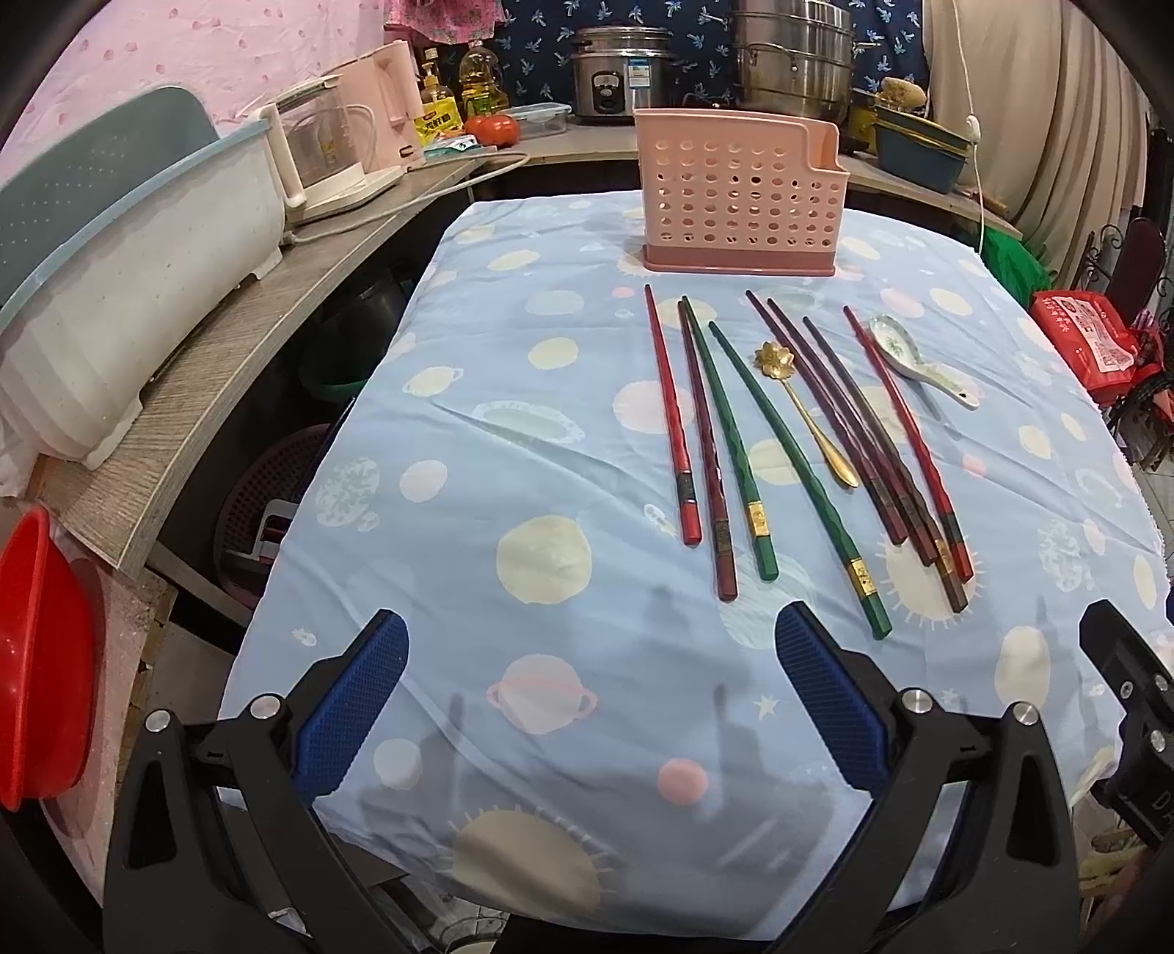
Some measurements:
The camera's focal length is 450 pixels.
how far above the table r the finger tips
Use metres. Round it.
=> 0.06 m.
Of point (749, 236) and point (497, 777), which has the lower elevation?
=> Point (497, 777).
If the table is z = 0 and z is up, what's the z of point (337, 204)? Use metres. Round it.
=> 0.08 m.
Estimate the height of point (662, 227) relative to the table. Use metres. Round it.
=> 0.04 m.
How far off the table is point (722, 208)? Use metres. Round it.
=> 0.06 m.
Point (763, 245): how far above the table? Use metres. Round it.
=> 0.03 m.
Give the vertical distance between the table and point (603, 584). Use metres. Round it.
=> 0.00 m.
